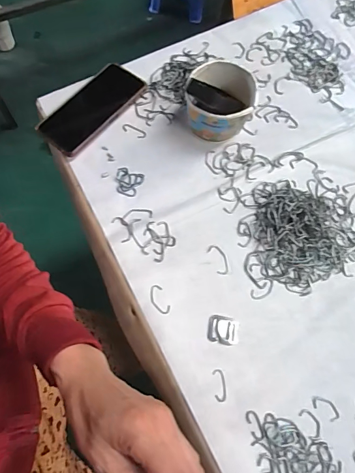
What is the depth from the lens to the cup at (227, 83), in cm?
52.9
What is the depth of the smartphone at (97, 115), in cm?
57.0
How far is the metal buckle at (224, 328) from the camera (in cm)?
46.2
